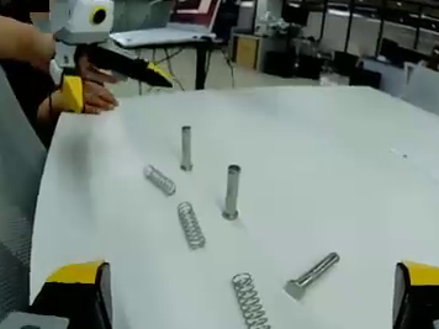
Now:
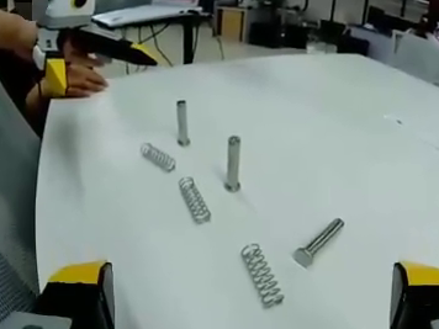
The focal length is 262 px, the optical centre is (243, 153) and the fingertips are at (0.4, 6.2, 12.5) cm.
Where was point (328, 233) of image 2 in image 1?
[322, 267]
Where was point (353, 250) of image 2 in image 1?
[347, 283]
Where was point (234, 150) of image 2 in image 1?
[234, 179]
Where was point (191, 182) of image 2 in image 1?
[189, 208]
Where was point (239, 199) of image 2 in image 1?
[236, 227]
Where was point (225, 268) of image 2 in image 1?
[215, 295]
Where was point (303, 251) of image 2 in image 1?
[295, 284]
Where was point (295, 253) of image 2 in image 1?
[286, 285]
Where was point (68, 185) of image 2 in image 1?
[70, 199]
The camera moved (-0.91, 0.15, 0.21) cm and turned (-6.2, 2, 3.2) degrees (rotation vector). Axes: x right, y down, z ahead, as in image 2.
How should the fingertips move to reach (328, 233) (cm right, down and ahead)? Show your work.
In image 1: (322, 267)
Lens distortion: too large to triangulate
Depth ≈ 21.3 cm
Right of the camera ≈ 7.5 cm
Down from the camera ≈ 7.1 cm
Offset = (right, down, depth) - fingertips = (7.5, 7.1, 21.3) - (0.4, 6.2, 12.5) = (7.1, 0.9, 8.8) cm
Between the fingers? no
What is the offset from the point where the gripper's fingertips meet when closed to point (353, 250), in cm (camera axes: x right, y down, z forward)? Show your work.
In image 1: (347, 283)
Lens distortion: too large to triangulate
Depth ≈ 20.6 cm
Right of the camera ≈ 9.8 cm
Down from the camera ≈ 8.7 cm
Offset = (right, down, depth) - fingertips = (9.8, 8.7, 20.6) - (0.4, 6.2, 12.5) = (9.4, 2.5, 8.1) cm
Between the fingers? no
